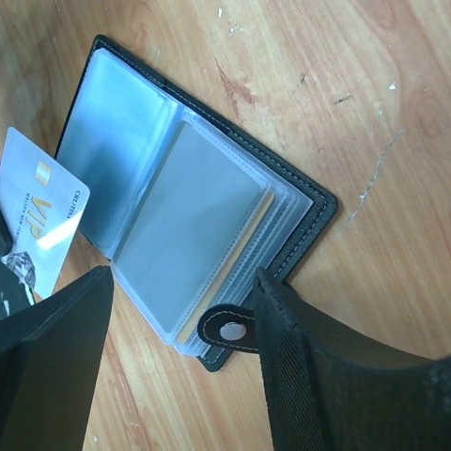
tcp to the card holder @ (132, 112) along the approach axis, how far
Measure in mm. 90mm forward.
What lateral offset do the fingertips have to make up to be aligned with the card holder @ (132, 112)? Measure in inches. 1.0in left, more or less.
